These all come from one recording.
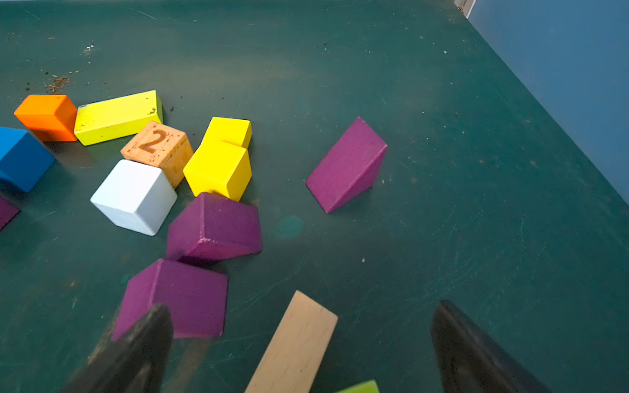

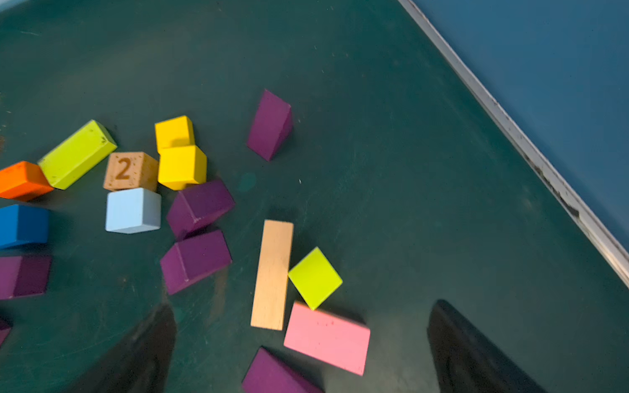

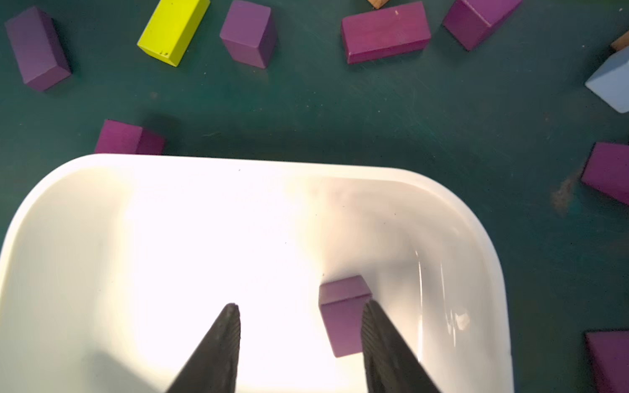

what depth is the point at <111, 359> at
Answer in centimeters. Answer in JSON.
{"answer_cm": 19.2}
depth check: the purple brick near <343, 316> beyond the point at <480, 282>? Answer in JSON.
{"answer": true}
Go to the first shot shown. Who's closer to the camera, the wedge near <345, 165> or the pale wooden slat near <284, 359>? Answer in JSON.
{"answer": "pale wooden slat"}
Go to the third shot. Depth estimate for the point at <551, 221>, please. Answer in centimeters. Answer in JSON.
{"answer_cm": 20.0}
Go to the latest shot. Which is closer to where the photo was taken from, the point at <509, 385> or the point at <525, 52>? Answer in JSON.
{"answer": "point at <509, 385>"}
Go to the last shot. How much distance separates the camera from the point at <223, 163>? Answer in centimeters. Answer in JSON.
{"answer_cm": 13.9}
